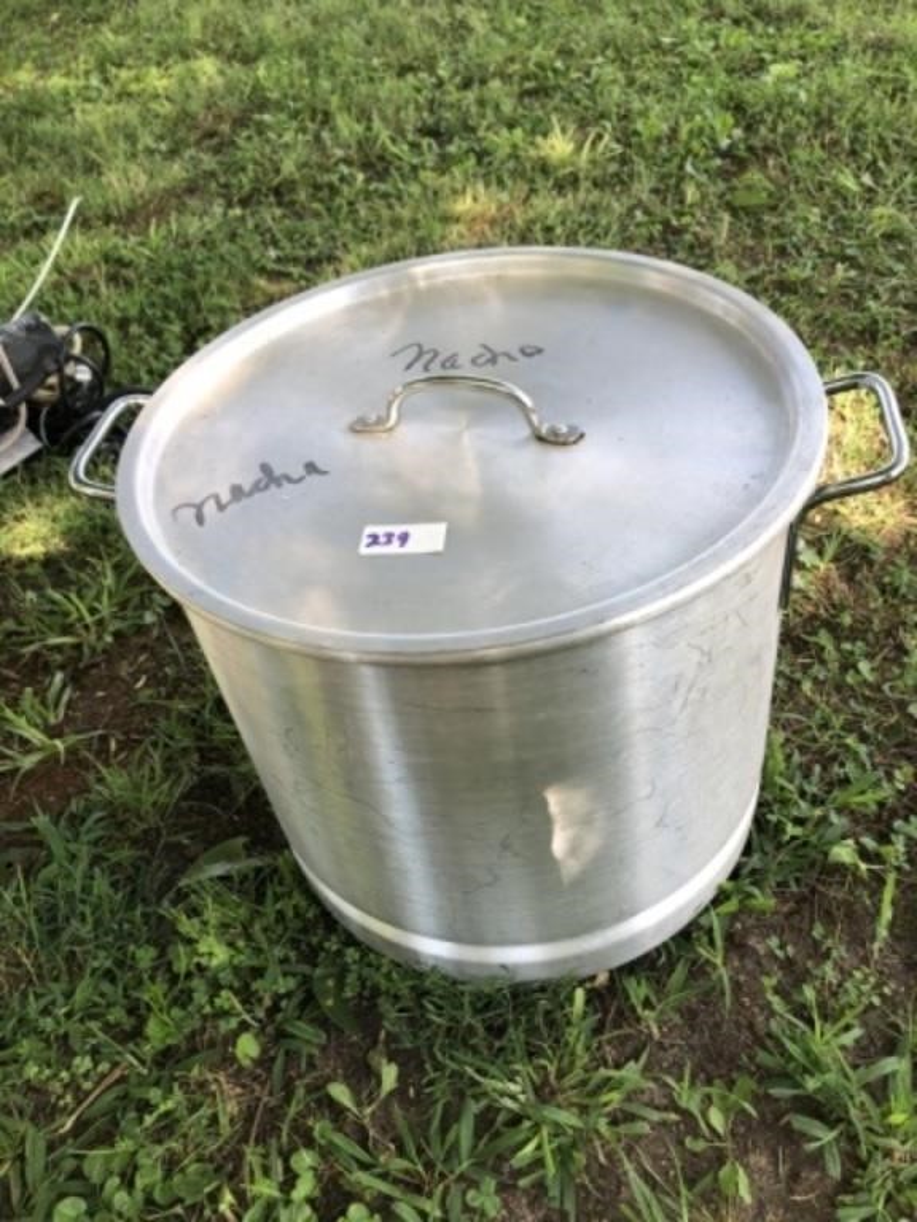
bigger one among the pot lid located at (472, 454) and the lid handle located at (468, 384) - the pot lid
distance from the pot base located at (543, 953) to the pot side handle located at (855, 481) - 33.9 centimetres
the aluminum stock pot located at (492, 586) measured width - 38.8 centimetres
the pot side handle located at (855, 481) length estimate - 13.1 centimetres
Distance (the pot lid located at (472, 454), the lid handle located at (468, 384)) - 4.1 centimetres
